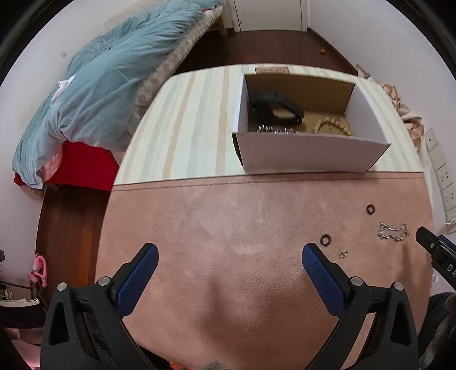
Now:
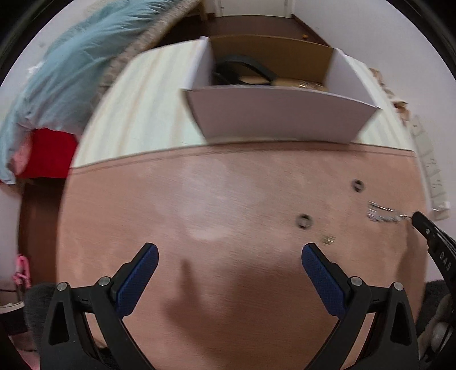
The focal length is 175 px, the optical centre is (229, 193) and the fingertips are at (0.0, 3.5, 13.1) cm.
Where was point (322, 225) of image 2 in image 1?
[339, 243]
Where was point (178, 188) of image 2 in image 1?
[222, 211]
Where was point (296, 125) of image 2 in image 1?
[321, 160]
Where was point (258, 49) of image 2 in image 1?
[288, 87]
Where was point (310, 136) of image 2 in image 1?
[333, 168]
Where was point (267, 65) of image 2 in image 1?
[296, 101]
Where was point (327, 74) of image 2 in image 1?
[348, 107]
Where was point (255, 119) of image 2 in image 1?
[289, 157]
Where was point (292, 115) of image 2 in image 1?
[319, 153]
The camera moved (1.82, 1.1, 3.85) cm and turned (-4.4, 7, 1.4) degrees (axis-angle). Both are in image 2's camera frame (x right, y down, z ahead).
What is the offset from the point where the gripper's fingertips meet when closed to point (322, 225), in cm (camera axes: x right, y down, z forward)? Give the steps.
In image 1: (339, 243)
Lens distortion: too large to triangulate
Estimated depth ≈ 14.9 cm
Right of the camera ≈ 9.0 cm
Down from the camera ≈ 3.1 cm
Offset = (right, down, depth) - fingertips = (9.0, 3.1, 14.9) - (0.0, 3.5, 13.1) = (9.0, -0.4, 1.8) cm
Between the fingers? no
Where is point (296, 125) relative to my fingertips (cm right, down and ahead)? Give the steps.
In image 1: (321, 160)
Lens distortion: too large to triangulate
Estimated depth ≈ 15.1 cm
Right of the camera ≈ 6.5 cm
Down from the camera ≈ -6.6 cm
Offset = (right, down, depth) - fingertips = (6.5, -6.6, 15.1) - (0.0, 3.5, 13.1) = (6.5, -10.1, 2.0) cm
Between the fingers? no
